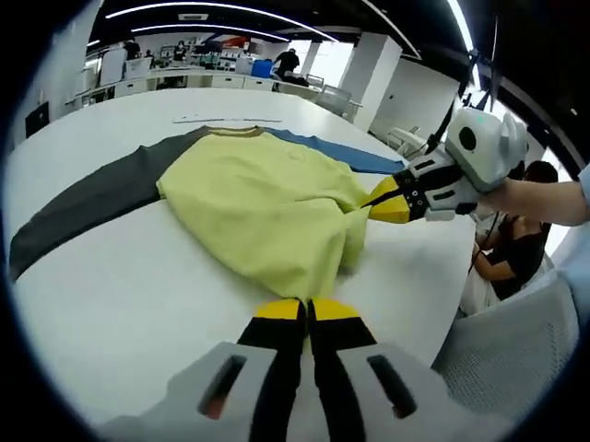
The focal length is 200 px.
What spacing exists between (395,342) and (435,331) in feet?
0.214

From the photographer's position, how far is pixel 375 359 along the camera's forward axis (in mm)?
52

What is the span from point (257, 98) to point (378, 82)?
3996 millimetres

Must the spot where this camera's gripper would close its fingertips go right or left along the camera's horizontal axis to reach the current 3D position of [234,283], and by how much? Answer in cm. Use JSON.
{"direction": "left", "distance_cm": 5.1}

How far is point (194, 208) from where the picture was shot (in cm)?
15.5

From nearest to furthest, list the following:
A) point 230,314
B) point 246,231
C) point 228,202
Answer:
point 230,314, point 246,231, point 228,202

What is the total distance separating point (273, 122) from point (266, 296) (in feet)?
1.460

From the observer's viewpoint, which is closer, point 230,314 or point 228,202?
point 230,314

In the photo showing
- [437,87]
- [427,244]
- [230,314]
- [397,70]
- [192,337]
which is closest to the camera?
[192,337]

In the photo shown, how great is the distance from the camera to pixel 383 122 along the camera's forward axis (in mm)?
4267

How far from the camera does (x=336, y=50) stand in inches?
158.16

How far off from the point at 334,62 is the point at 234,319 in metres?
6.056

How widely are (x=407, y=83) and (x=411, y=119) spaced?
98.1cm

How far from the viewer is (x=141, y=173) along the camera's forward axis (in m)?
0.181

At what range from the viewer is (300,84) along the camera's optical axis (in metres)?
2.375

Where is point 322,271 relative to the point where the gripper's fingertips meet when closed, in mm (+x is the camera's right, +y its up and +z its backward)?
(15, 12, -7)

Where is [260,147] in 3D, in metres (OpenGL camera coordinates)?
(-0.074, 0.115, -0.309)

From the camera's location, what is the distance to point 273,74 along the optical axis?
2.011m

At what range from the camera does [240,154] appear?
0.890ft

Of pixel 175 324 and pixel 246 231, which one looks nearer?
pixel 175 324

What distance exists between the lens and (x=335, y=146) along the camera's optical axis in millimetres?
443

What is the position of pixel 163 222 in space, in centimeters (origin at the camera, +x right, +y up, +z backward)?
(-13.5, -0.6, -15.1)

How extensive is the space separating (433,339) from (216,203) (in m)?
0.257

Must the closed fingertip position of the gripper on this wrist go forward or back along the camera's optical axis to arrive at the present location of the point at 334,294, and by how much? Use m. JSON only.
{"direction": "forward", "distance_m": 0.033}

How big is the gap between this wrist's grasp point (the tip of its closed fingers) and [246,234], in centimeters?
5.9

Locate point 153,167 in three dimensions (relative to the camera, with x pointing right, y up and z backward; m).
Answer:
(-0.202, 0.065, -0.196)

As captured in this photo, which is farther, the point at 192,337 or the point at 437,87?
the point at 437,87
